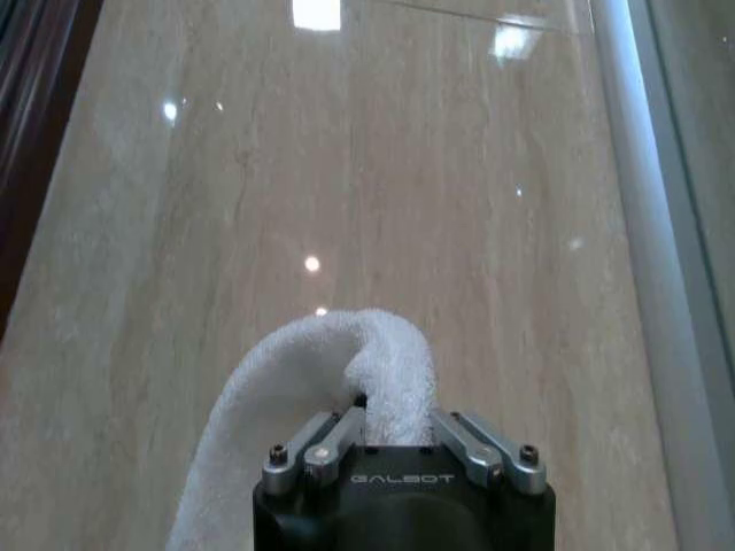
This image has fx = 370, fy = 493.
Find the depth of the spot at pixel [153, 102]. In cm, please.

33.1cm

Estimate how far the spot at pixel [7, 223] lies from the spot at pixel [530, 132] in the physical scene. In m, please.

0.435m

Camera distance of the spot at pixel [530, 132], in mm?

358mm

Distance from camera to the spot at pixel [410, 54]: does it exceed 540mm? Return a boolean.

false

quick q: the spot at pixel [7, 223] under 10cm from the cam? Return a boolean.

false

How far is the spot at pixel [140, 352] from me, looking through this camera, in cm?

27.1cm

